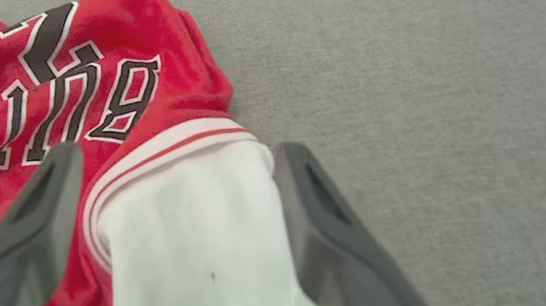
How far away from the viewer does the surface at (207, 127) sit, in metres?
0.197 m, roughly.
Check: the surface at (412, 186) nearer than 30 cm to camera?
Yep.
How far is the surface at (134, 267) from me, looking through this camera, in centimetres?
Maybe 14.3 cm.
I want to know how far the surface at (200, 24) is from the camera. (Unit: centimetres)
Depth: 30.5 cm.
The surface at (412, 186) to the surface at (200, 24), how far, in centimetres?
Somewhere around 16.2 cm.
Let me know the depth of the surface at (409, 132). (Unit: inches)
About 9.6 in from the camera.
